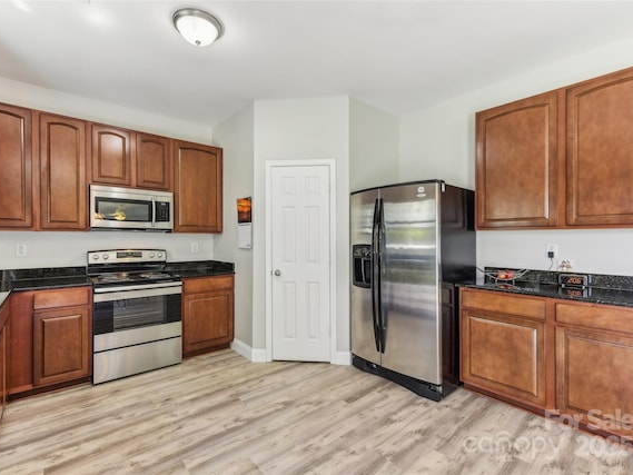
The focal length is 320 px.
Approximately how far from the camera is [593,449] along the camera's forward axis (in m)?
2.01

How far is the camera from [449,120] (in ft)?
11.4

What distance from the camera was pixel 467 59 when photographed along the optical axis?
2.67m

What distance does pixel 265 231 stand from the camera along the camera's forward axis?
333 cm

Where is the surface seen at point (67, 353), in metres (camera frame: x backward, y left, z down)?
(-2.61, 2.08, 0.97)

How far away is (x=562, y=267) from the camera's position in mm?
2705

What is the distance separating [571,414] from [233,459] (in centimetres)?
221

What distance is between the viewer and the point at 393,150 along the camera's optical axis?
384cm

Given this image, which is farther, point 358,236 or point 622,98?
point 358,236

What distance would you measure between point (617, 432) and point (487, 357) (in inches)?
30.5

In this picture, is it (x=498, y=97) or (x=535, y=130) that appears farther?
(x=498, y=97)

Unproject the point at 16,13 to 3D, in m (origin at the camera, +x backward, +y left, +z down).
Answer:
(-1.98, 1.92, -1.43)

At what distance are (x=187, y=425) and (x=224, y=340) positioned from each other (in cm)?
142

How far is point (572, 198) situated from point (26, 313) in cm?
419

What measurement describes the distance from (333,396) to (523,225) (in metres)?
2.05

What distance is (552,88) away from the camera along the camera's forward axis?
9.14 feet

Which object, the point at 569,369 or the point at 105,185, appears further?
the point at 105,185

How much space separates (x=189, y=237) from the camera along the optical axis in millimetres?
3954

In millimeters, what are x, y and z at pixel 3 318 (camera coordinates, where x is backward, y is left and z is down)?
(-2123, 2146, 557)

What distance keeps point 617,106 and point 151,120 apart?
421 centimetres

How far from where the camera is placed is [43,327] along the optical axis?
2.50m
